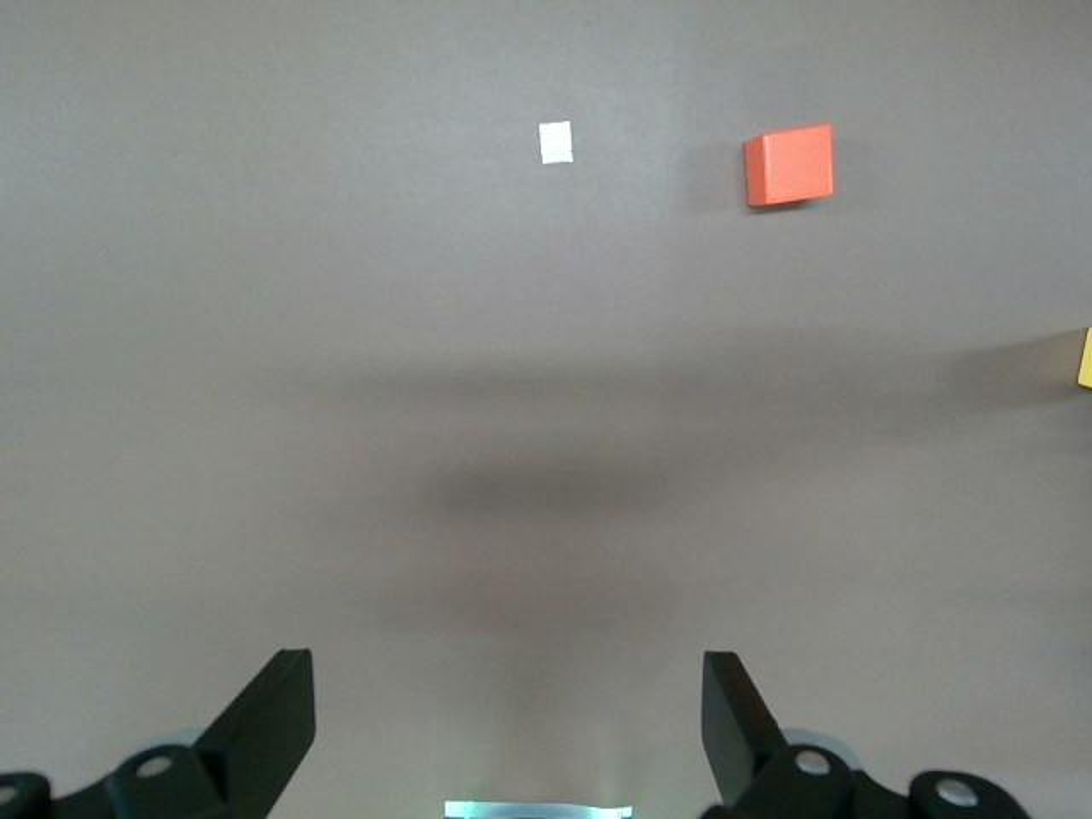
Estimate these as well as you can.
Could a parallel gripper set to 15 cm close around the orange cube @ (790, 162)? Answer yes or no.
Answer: yes
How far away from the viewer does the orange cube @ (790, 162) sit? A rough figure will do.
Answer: Its depth is about 0.47 m.
